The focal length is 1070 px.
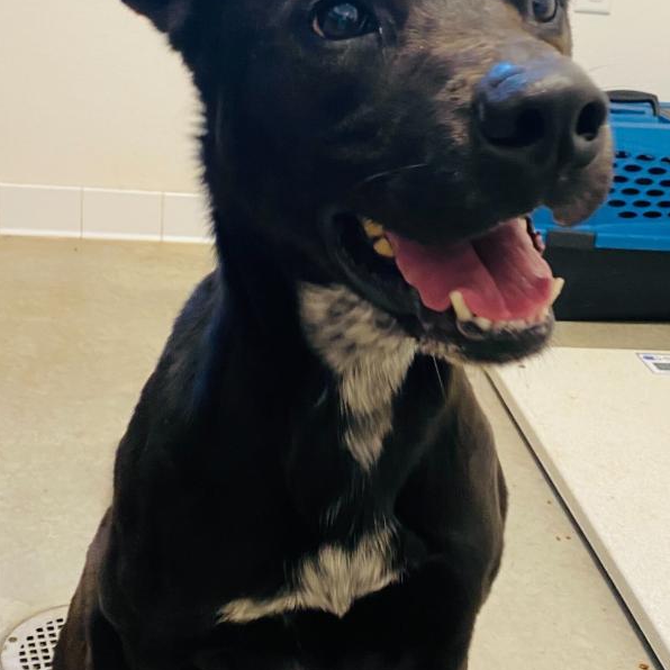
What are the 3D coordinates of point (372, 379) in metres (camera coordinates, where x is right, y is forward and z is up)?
(0.03, 0.96, -0.04)

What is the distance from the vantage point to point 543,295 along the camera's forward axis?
2.79 ft

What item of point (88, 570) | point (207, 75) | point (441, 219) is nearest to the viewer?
point (441, 219)

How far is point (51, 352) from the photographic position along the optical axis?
221 centimetres

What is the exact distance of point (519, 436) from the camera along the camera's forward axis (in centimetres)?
204

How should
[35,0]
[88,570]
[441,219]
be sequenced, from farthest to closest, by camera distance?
[35,0] → [88,570] → [441,219]

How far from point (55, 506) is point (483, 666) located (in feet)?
2.36

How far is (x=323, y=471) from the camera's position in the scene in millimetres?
941

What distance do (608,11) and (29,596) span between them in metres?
2.10

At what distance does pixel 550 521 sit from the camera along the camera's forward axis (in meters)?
1.79

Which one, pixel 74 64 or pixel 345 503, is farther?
pixel 74 64

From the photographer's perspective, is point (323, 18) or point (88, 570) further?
point (88, 570)

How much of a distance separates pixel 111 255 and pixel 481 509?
193cm

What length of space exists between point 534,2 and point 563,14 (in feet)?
0.18

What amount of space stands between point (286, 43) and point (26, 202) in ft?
6.93

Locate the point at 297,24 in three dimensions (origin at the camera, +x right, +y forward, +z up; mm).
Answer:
(-30, 839, 246)

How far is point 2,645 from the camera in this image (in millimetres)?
1433

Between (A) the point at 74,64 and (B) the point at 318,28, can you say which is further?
(A) the point at 74,64

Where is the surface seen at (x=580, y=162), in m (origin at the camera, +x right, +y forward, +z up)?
(0.17, 0.74, 0.12)

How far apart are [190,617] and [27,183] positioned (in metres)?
2.08

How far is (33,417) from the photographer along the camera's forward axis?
6.43 feet

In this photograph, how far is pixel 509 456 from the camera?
197 cm

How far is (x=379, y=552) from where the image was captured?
0.93 meters
